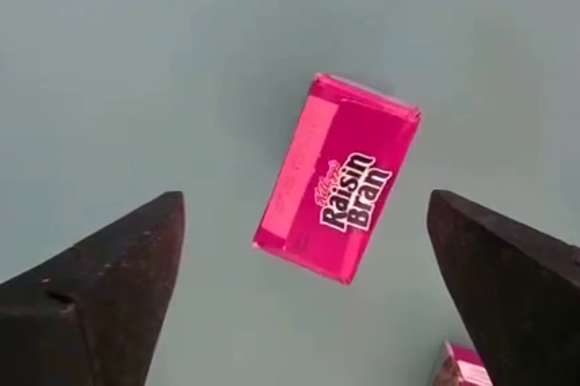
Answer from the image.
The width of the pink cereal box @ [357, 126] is 3.8 cm.
